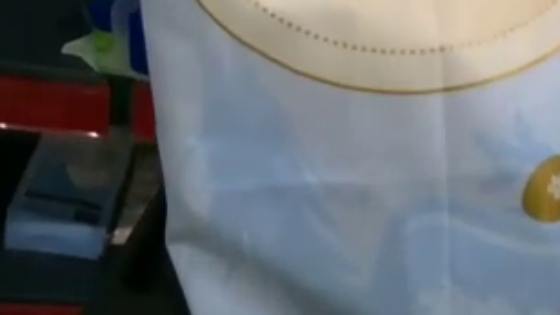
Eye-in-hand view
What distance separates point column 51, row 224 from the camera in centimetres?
From the lens, point column 51, row 224 is about 75.1 cm away.

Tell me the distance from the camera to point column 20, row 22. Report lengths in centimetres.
The distance from the camera to point column 20, row 22 comes out to 44.6 cm.

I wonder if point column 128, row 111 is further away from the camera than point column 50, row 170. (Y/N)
N

